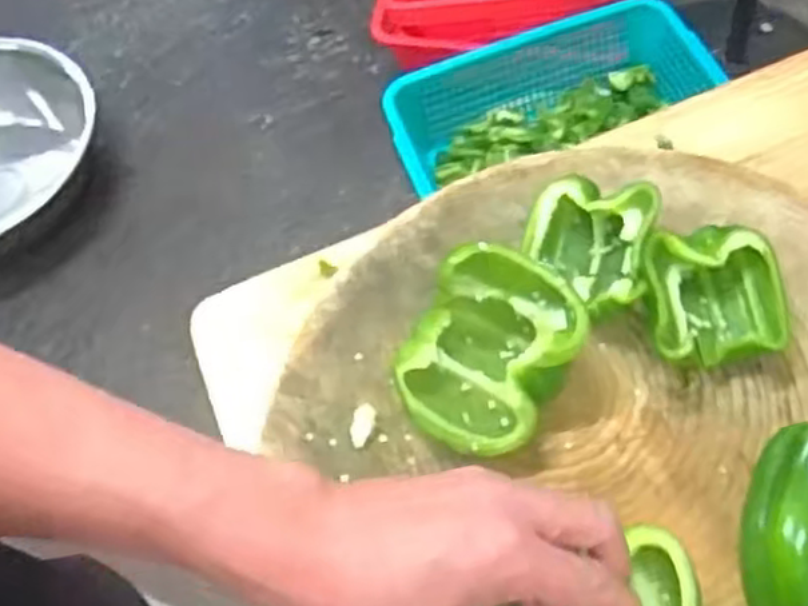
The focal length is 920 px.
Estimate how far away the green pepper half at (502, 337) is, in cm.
50.9
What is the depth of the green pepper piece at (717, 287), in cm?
53.6
